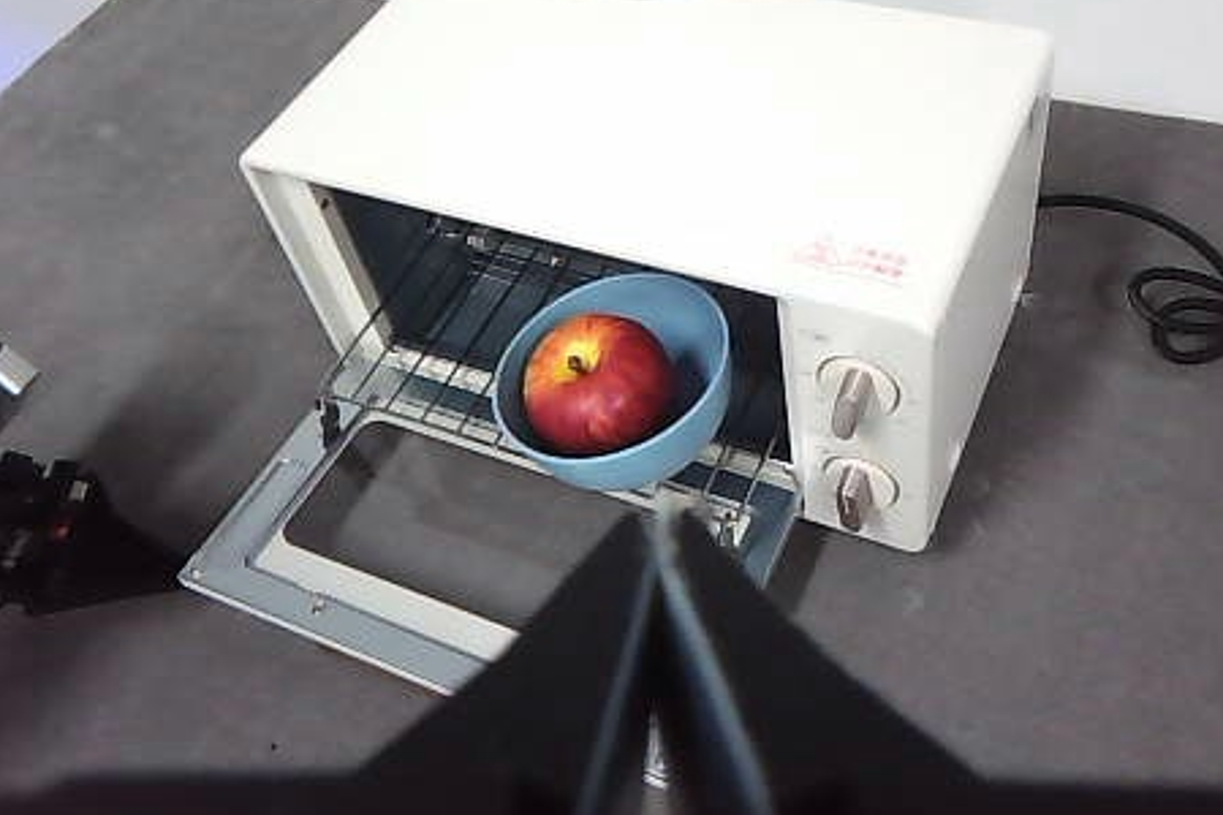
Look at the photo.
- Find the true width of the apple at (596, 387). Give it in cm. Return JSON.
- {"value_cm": 6.9}
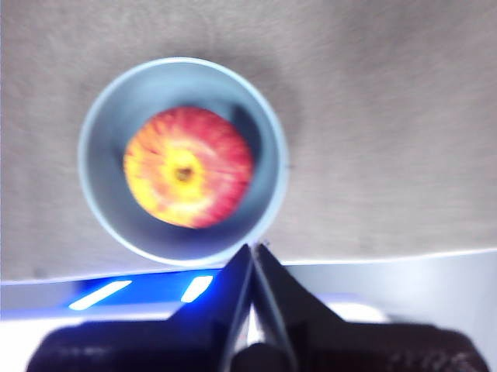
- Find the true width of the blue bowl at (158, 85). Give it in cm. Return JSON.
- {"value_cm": 12.5}
